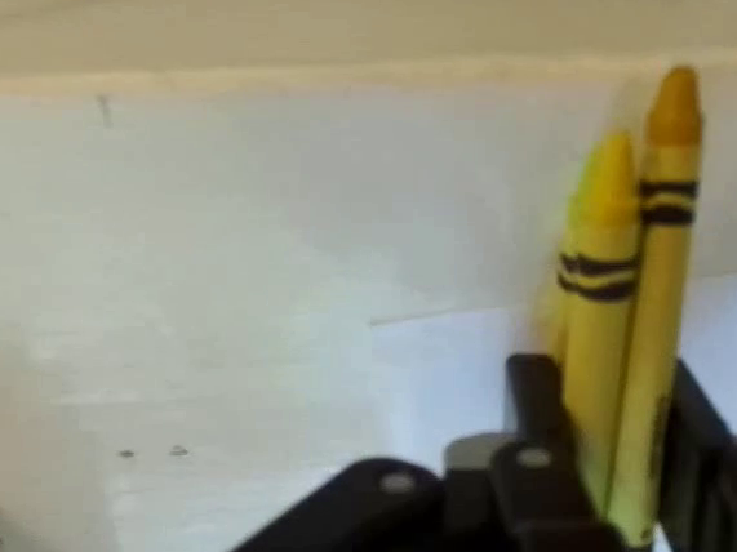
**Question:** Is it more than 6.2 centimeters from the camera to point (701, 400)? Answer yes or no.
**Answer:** yes

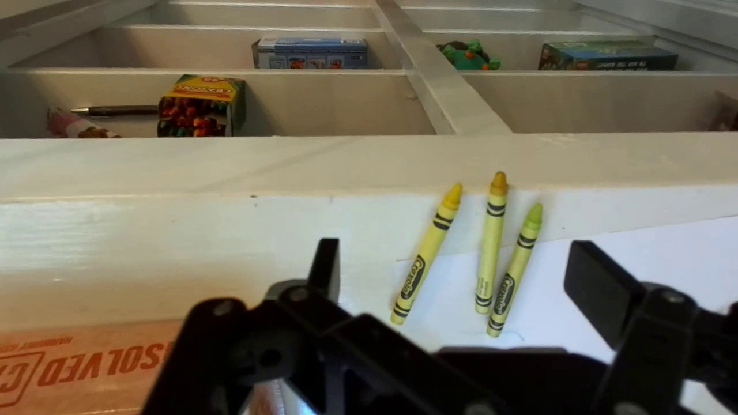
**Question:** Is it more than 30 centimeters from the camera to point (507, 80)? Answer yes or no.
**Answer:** yes

